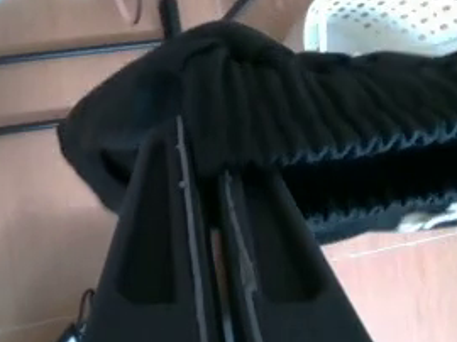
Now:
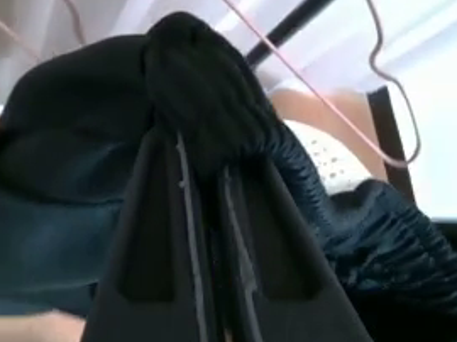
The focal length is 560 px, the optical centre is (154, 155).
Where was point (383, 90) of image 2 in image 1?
out of view
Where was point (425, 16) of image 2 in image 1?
out of view
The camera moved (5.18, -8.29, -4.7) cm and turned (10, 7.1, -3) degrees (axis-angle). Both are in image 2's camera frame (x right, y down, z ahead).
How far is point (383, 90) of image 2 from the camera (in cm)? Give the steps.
In image 1: out of view, so can't triangulate
Estimated depth ≈ 186.3 cm
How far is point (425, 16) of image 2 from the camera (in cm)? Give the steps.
In image 1: out of view, so can't triangulate
Estimated depth ≈ 139.2 cm
